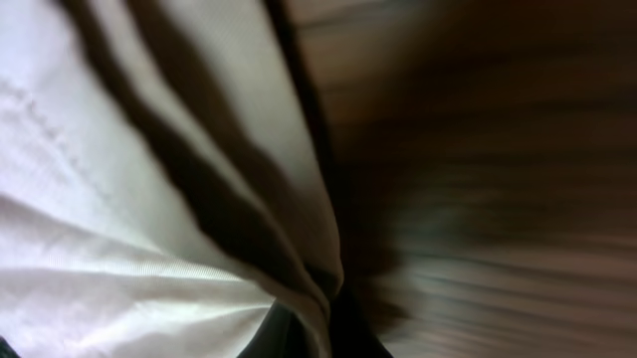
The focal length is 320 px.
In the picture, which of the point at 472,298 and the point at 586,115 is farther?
the point at 472,298

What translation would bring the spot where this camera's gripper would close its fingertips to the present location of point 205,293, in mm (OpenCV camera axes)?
(-36, 3, 11)

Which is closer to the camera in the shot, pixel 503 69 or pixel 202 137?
pixel 503 69

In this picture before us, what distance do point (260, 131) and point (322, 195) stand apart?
0.019m

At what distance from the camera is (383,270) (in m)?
0.085

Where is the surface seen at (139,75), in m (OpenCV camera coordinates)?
(-0.037, -0.022, 0.067)

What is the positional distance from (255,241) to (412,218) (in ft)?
0.131

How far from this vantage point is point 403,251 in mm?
77

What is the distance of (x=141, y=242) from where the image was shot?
0.338 feet

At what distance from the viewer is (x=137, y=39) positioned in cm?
6.2

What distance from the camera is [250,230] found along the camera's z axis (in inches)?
3.25

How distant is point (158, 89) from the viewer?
68 mm

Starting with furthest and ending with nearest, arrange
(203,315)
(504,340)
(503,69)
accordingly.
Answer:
1. (203,315)
2. (504,340)
3. (503,69)

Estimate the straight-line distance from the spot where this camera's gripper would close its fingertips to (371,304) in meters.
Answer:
0.018

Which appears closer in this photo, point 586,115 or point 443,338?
point 586,115

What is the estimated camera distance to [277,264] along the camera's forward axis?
85 millimetres

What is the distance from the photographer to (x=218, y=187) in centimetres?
7.9

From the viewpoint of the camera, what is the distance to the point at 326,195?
7.1 cm

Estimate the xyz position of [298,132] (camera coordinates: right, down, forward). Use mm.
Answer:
(-3, -9, 63)

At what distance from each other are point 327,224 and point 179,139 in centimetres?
4.0

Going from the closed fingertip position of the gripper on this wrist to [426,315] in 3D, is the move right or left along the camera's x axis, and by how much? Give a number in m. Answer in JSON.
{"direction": "right", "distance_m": 0.032}

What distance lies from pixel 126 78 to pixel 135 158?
22 mm

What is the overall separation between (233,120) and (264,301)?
5.9 centimetres

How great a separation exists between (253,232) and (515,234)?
5.9 centimetres

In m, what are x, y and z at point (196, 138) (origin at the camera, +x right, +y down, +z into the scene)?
(-0.027, -0.009, 0.073)

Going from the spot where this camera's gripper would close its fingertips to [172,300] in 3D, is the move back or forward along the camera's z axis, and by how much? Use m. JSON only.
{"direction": "forward", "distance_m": 0.020}

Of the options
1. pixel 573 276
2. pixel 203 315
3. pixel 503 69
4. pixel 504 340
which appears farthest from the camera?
pixel 203 315
